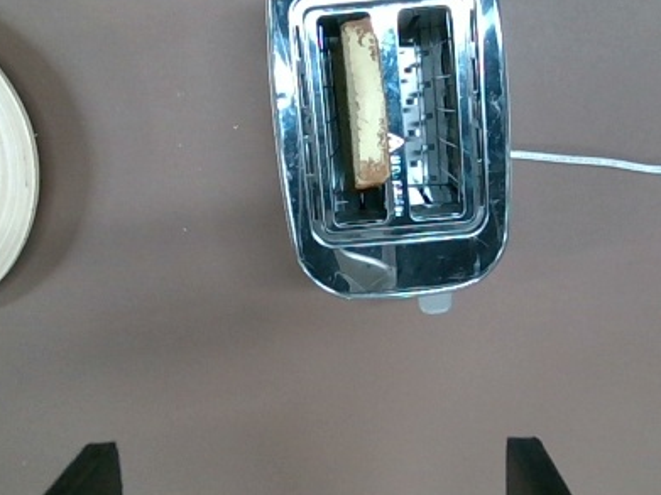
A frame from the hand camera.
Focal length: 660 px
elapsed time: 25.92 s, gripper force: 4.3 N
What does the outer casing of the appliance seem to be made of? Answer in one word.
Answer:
Metal
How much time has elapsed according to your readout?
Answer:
The elapsed time is 25.92 s.
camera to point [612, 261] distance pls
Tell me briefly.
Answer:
Estimated at 0.614 m.
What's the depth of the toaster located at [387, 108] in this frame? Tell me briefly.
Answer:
Close to 0.423 m.
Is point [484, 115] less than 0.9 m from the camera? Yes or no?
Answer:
yes
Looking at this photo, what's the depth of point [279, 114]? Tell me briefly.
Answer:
0.428 m, roughly.
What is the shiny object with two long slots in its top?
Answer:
It is a toaster.
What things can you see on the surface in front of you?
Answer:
Toaster, bread slice, cord, pale round object
